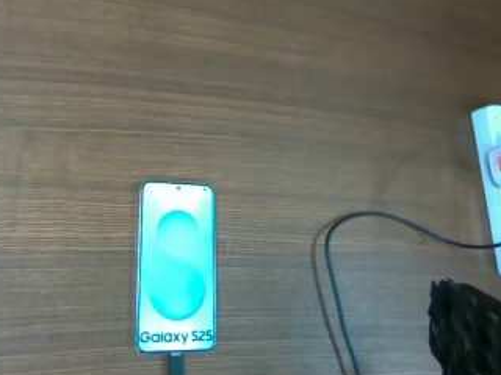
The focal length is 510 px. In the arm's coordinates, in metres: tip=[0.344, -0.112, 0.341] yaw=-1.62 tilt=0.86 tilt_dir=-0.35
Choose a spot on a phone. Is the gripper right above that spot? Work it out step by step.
Phone: at (177, 232)
Spot straight below the gripper: (56, 308)
Offset right in the picture ≈ 0.099 m
Offset up in the picture ≈ 0.068 m
Picture right, in the arm's axes = (cos(yaw), sin(yaw)) = (cos(-1.62), sin(-1.62)) = (-0.049, -0.999)
Picture up, in the arm's axes = (-sin(yaw), cos(yaw)) = (0.999, -0.049)
Move = offset right × picture right + offset up × picture up = 0.099 × (-0.049, -0.999) + 0.068 × (0.999, -0.049) = (0.063, -0.102) m
Target = tip + move = (0.344, -0.112) + (0.063, -0.102) = (0.407, -0.214) m
Length of the move = √(0.063² + (-0.102)²) = 0.120 m
Lined up (within 0.02 m)? 0.120 ≥ 0.02, so no
